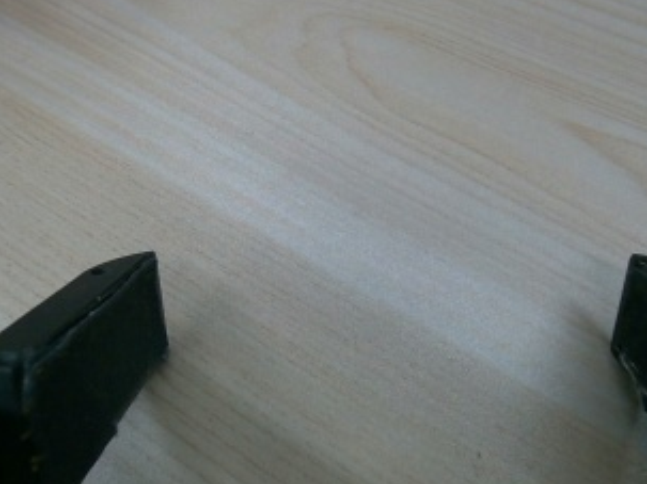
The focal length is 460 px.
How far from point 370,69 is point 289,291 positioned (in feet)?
0.28

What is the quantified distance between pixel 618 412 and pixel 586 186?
0.214 ft

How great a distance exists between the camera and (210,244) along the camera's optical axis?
0.14 m

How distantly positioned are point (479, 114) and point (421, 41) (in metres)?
0.04

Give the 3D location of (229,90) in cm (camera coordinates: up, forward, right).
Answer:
(5.2, 16.1, -3.2)

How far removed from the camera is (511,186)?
138mm

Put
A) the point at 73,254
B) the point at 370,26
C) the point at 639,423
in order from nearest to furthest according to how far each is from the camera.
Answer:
the point at 639,423, the point at 73,254, the point at 370,26

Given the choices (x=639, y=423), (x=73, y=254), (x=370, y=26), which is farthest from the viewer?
(x=370, y=26)

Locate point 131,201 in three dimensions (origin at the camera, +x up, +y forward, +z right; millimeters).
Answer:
(12, 144, -59)

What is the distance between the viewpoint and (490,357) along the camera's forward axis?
0.386 feet

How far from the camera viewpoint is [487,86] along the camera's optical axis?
0.16 m

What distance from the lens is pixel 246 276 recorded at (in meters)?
0.13

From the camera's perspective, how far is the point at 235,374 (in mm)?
120

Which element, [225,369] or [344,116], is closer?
[225,369]

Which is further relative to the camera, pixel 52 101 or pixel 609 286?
pixel 52 101

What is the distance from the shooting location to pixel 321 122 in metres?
0.15

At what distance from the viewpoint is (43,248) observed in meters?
0.14

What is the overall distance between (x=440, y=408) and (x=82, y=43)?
0.18 meters

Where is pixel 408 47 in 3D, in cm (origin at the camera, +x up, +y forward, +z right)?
(7.0, 16.6, 3.1)

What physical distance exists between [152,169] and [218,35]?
0.06 meters

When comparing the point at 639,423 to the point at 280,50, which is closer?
the point at 639,423

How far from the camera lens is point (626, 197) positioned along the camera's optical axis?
0.440 ft

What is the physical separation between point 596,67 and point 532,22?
3.0 cm
